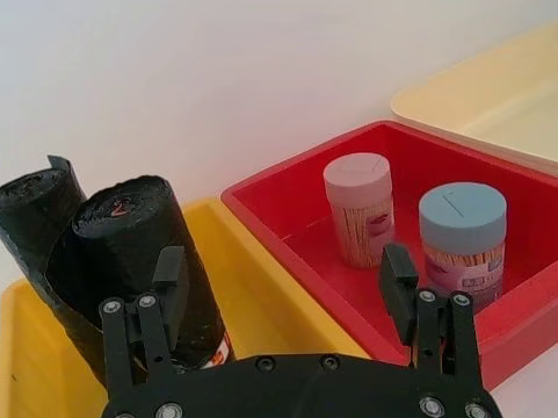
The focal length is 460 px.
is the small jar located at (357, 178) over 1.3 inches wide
yes

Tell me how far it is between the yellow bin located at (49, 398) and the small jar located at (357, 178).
~9.8 inches

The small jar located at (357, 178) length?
~3.5 inches

